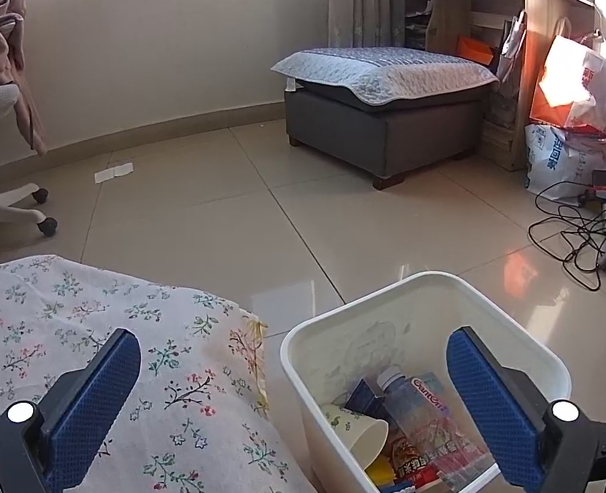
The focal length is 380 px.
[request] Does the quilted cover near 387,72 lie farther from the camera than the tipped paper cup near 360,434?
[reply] yes
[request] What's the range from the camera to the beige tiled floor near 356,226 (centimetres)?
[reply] 99.7 centimetres
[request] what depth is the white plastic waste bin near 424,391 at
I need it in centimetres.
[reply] 40.0 centimetres
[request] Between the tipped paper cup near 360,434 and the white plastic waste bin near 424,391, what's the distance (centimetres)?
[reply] 8.9 centimetres
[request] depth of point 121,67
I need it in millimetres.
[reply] 1465 millimetres
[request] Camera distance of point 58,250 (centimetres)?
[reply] 96.0 centimetres
